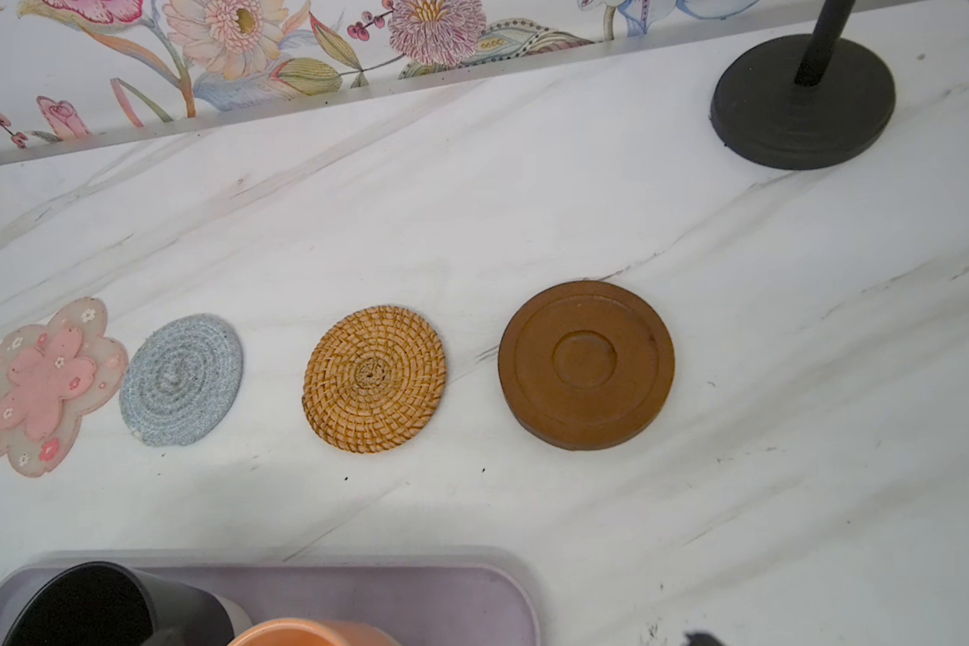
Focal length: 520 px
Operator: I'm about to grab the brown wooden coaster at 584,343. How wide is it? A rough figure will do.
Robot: 11 cm
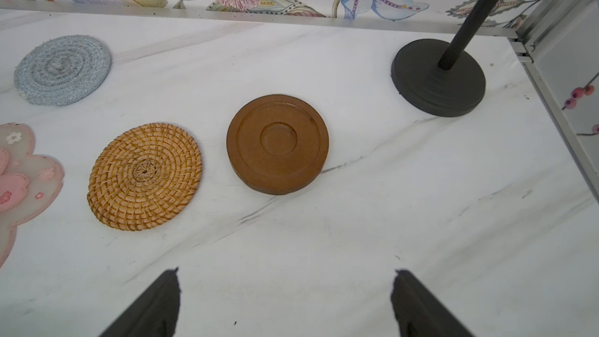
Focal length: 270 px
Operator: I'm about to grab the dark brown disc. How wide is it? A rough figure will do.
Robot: 11 cm
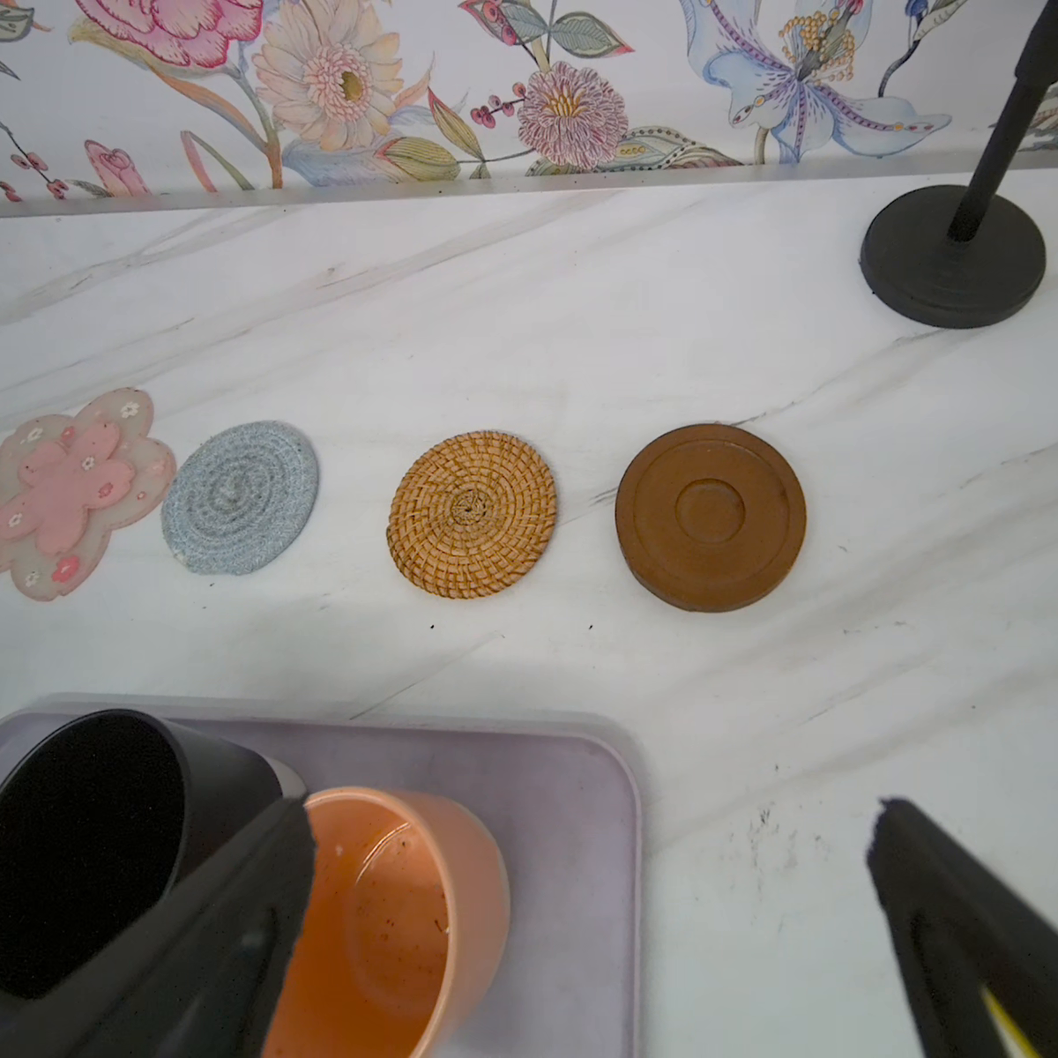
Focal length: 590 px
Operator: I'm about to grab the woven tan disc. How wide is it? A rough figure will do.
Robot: 11 cm
